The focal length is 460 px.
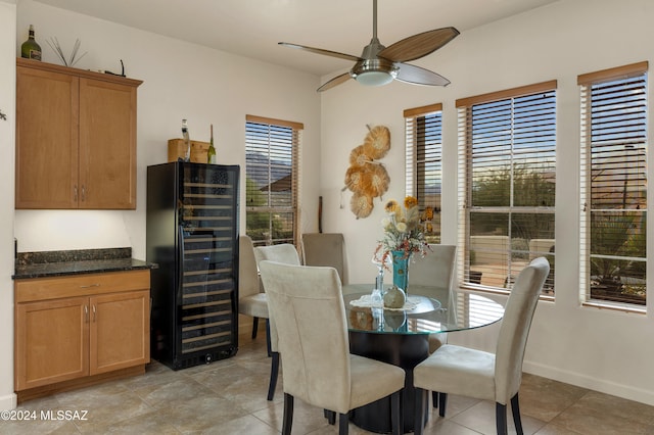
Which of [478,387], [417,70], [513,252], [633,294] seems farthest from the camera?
[513,252]

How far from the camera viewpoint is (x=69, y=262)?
151 inches

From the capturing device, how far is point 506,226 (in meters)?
4.04

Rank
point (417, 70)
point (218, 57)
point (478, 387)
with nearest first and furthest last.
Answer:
point (478, 387) → point (417, 70) → point (218, 57)

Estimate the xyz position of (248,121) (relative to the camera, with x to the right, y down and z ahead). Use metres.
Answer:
(-0.86, -1.06, 5.06)

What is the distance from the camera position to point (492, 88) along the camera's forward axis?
407 centimetres

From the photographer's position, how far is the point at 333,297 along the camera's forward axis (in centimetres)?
213

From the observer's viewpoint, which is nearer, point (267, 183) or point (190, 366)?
point (190, 366)

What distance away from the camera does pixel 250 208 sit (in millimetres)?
5082

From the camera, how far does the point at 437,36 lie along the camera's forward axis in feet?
7.70

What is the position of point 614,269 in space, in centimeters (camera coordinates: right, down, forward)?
(214, 38, 344)

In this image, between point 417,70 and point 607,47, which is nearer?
point 417,70

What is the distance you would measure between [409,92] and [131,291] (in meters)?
3.23

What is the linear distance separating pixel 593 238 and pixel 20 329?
419 cm

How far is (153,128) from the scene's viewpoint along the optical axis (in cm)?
435

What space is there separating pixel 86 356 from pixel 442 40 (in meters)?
3.25

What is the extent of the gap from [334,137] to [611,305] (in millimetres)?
3366

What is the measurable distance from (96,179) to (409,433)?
3004mm

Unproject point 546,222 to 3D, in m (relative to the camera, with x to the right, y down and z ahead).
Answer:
(1.80, 0.04, 3.79)

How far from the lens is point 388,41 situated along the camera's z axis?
4.44 metres

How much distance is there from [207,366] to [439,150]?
9.62 ft

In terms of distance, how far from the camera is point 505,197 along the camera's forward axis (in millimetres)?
4051

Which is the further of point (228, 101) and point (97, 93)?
point (228, 101)
